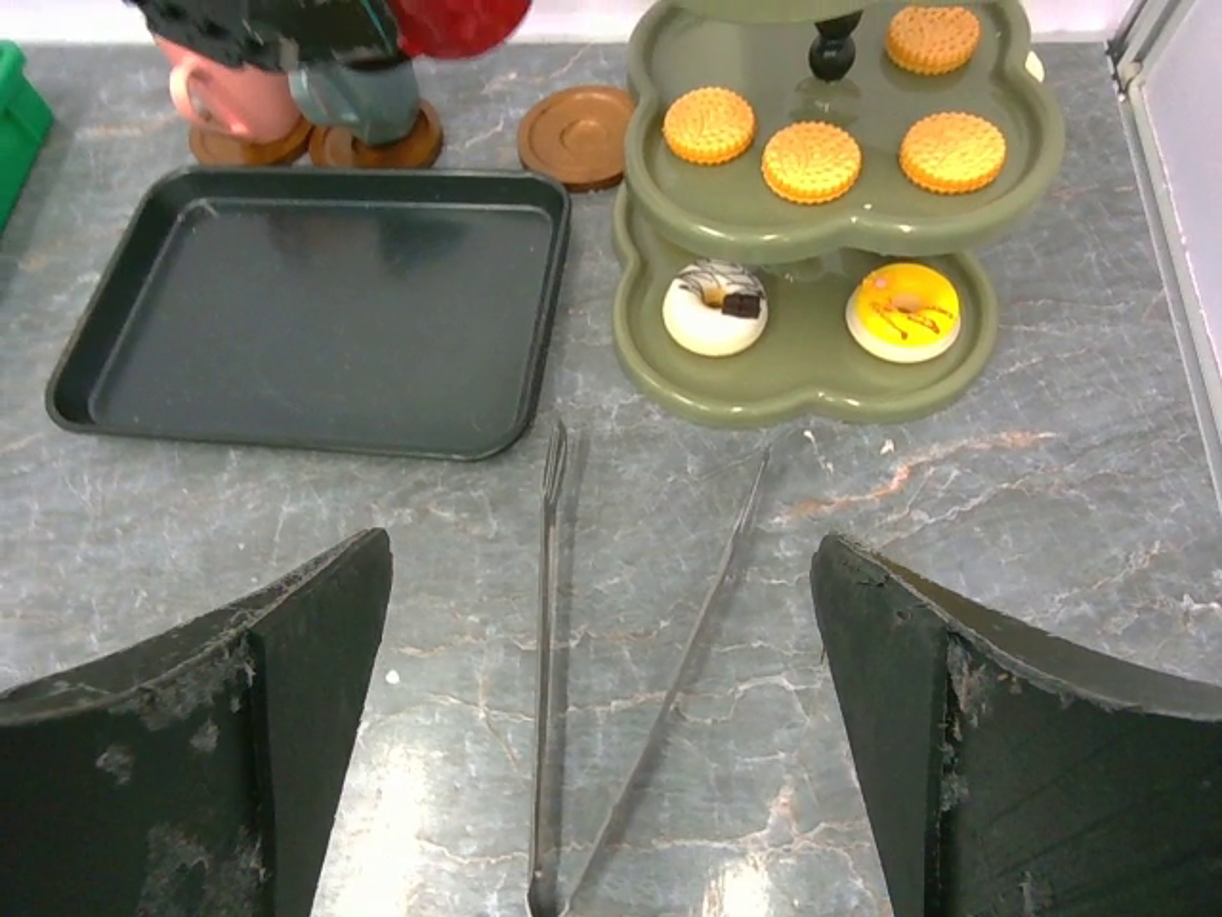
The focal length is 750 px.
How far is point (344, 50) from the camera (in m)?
0.31
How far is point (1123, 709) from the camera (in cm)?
6.3
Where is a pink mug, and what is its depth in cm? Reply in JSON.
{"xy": [243, 104], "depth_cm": 57.7}
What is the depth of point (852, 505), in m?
0.45
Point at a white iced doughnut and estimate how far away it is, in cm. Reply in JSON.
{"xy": [715, 306], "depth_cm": 49.5}
